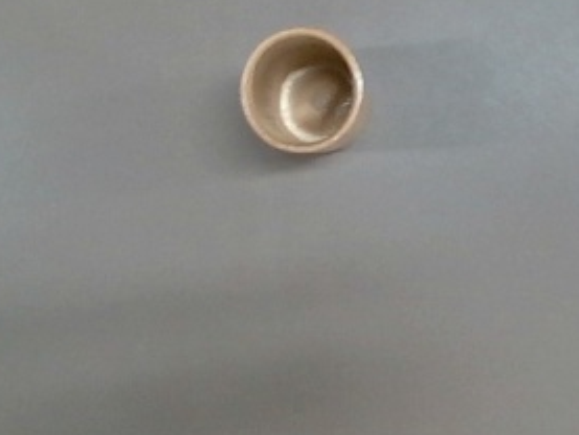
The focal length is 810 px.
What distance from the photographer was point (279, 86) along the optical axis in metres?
0.59

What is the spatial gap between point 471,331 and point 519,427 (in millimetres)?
91

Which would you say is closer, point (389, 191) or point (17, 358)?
point (389, 191)

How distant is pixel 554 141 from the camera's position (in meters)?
0.64

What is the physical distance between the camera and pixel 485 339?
2.161 ft

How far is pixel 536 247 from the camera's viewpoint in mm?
647

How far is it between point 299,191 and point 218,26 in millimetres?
151

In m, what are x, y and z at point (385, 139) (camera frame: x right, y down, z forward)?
(0.079, -0.064, 0.658)

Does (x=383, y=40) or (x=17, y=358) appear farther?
(x=17, y=358)

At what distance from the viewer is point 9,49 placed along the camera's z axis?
0.70 meters

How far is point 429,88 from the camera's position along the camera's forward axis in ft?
2.13

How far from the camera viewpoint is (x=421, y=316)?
0.67 metres

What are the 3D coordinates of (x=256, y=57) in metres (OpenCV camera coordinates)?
(-0.021, -0.107, 0.548)

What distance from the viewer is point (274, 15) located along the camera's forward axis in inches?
26.11

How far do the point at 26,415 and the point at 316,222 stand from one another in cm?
30.2

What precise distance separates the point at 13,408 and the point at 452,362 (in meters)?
0.38

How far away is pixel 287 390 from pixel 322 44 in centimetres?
29.5

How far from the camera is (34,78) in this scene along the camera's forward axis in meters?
0.70

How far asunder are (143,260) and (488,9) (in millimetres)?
352

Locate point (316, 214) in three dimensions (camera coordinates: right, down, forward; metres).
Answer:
(0.024, -0.003, 0.672)

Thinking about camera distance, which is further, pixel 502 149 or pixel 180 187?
pixel 180 187
